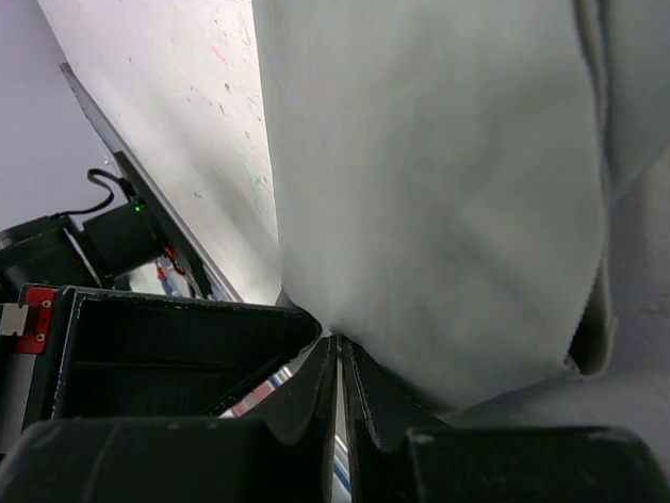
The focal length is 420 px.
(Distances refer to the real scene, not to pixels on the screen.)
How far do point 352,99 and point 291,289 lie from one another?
0.282ft

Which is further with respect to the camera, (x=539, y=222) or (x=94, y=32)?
(x=94, y=32)

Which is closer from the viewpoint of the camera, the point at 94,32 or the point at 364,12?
the point at 364,12

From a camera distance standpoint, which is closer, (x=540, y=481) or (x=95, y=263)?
(x=540, y=481)

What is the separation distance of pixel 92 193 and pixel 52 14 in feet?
1.118

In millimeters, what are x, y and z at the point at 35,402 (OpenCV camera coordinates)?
(-89, 45, 124)

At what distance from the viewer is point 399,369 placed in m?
0.117

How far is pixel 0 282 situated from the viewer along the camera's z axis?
1.120 ft

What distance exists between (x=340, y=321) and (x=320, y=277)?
0.050 ft

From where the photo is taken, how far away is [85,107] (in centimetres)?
53.9

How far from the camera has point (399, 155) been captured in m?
0.083

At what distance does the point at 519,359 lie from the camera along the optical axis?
8.0cm

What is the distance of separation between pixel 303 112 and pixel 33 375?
11.0 cm

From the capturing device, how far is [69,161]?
0.635m

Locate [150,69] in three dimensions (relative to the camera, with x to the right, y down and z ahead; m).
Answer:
(-0.089, -0.088, 0.204)

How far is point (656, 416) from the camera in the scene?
0.061m

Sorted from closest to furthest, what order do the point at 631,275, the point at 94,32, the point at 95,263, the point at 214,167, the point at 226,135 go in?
the point at 631,275 → the point at 226,135 → the point at 214,167 → the point at 94,32 → the point at 95,263

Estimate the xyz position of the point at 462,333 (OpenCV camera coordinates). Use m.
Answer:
(0.028, 0.018, 0.091)

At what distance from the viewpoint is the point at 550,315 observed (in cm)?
6.9

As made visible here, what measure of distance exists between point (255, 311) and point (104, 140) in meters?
0.494

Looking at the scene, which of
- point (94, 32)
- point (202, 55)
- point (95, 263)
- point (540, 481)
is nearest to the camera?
point (540, 481)

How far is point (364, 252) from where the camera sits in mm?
109

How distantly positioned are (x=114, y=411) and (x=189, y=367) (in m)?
0.027
